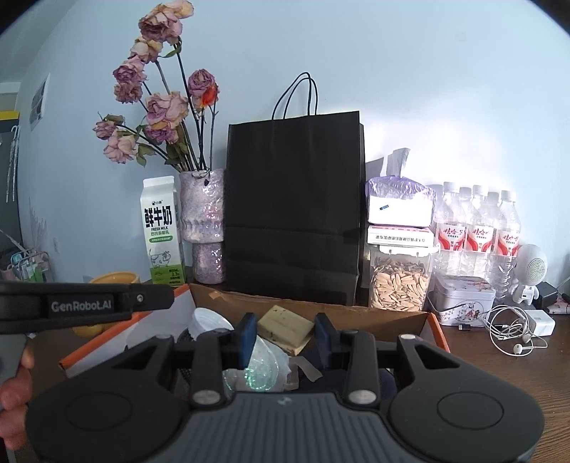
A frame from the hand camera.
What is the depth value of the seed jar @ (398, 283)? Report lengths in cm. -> 39.6cm.
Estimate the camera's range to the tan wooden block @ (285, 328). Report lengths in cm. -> 13.9cm.
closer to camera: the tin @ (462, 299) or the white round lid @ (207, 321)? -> The white round lid.
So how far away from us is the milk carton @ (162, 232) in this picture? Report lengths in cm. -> 49.9cm.
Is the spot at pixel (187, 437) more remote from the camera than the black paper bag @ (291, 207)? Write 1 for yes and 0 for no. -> 0
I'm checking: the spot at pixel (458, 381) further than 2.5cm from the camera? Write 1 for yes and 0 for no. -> 1
